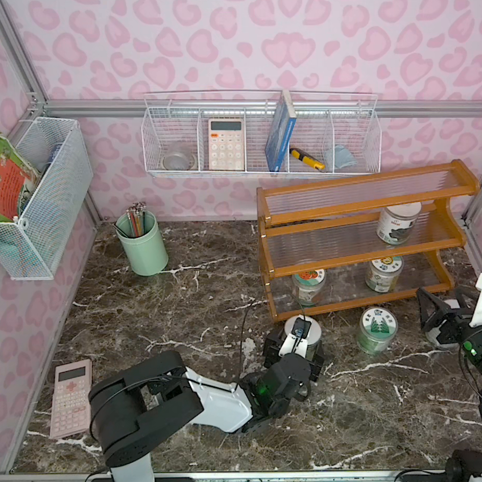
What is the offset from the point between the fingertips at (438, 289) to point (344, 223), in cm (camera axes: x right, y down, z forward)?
-13.5, -14.3, 22.7
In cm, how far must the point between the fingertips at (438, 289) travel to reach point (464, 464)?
30.2
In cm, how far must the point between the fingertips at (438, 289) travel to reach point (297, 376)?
32.6
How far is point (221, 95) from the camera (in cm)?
97.4
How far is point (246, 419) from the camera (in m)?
0.636
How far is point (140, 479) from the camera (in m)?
0.601
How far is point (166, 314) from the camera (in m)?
1.020
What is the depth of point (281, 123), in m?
0.884
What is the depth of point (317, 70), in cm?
93.0
